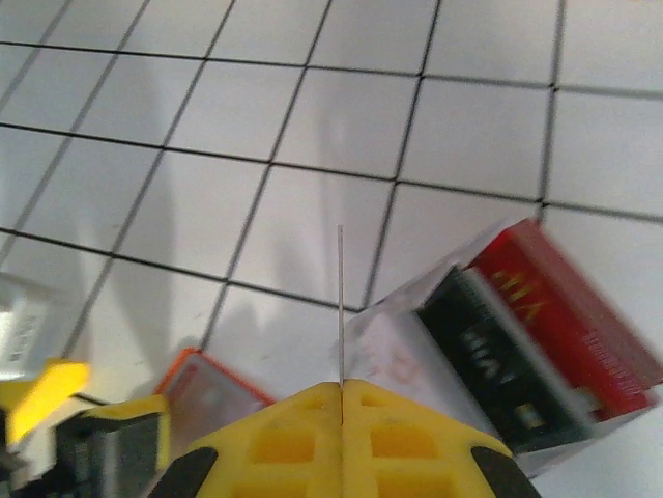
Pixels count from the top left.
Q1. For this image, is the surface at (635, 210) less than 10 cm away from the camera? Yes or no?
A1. No

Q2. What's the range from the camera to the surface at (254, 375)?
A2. 26.2 cm

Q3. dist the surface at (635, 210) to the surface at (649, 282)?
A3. 4.9 cm

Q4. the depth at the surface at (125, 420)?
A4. 20.2 cm

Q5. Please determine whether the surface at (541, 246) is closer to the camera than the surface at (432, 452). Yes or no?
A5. No

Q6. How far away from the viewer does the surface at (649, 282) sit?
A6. 24.4 cm

